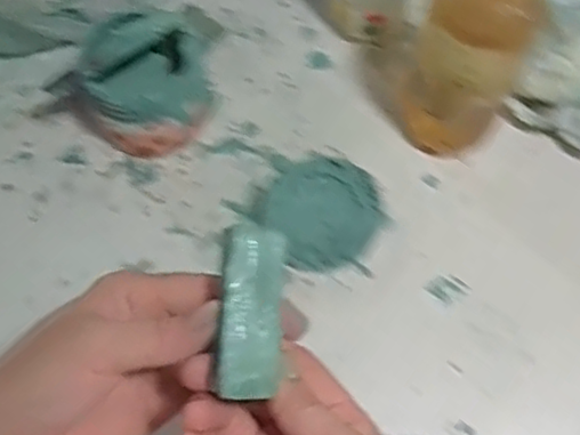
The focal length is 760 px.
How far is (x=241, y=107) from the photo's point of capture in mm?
572

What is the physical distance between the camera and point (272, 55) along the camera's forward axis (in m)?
0.60

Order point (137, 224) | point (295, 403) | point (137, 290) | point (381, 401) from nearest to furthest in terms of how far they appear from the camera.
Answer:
1. point (295, 403)
2. point (137, 290)
3. point (381, 401)
4. point (137, 224)

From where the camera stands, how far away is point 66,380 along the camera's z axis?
1.051 feet

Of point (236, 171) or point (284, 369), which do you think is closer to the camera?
point (284, 369)

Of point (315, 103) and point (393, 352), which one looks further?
point (315, 103)

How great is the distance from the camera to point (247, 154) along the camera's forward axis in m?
0.56

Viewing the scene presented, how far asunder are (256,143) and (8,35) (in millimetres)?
215

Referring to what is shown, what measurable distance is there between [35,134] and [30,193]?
0.148 ft

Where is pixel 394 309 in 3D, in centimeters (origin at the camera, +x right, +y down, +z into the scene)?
(7.0, 6.1, 50.5)

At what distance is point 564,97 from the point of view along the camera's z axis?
20.73 inches

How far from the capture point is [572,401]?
485mm

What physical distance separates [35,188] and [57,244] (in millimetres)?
43

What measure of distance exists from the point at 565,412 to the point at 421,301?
11.5 centimetres

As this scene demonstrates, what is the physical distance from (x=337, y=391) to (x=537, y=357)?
208 mm

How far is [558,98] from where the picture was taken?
0.53m

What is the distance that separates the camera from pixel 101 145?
566 mm

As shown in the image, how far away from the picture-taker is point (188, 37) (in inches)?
20.59

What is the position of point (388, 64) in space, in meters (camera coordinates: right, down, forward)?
(0.079, -0.122, 0.594)

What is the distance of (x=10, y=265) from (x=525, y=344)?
37.9 cm

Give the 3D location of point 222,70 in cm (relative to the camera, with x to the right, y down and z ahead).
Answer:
(-5.1, -11.1, 56.9)

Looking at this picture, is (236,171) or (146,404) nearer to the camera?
(146,404)

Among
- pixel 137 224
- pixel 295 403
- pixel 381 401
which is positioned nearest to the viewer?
pixel 295 403
